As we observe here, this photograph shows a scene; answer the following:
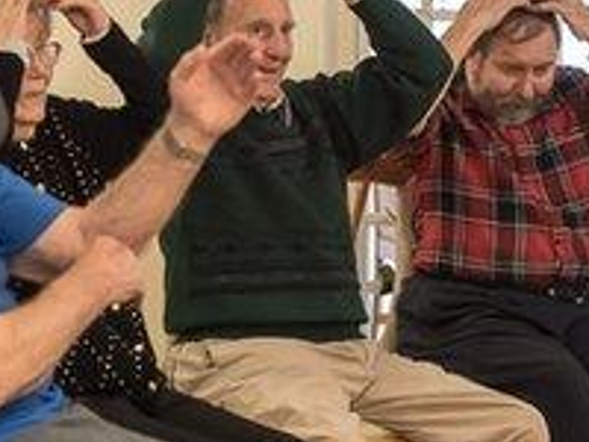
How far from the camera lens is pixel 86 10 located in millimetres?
4386

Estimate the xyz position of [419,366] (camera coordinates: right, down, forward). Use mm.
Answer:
(214, 249, 4551)

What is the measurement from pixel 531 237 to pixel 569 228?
0.29ft

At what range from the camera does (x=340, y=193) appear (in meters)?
4.53

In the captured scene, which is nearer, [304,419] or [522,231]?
[304,419]

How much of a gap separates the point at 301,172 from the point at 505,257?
1.72 feet

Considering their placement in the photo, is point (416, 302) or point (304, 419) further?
point (416, 302)

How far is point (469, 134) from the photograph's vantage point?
4870mm

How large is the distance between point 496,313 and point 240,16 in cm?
73

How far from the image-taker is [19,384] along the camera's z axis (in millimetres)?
3079

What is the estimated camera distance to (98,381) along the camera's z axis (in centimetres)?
378

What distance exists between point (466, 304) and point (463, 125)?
13.2 inches

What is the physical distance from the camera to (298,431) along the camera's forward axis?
4067 millimetres

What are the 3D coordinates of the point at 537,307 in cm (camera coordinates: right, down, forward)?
(44, 16, 482)

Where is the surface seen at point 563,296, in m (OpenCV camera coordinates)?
(0.49, 0.14, 4.87)

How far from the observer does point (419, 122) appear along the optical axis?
465 centimetres

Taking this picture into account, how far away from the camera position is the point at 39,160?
3979mm

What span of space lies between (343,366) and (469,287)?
494mm

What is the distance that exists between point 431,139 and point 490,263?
25 centimetres

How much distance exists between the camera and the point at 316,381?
4274 mm
